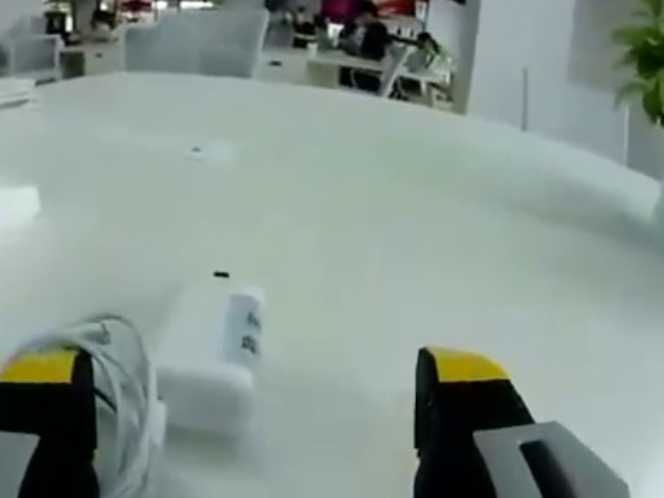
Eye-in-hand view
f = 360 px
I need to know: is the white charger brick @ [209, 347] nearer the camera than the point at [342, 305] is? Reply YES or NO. YES.
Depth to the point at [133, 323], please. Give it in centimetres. Around 14.1 centimetres.
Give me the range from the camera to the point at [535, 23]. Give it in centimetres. Around 186.1 centimetres.
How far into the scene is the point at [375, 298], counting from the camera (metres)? Around 0.187 metres.
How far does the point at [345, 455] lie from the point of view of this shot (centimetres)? Around 11.2 centimetres.
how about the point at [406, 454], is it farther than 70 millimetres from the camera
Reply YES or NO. YES.
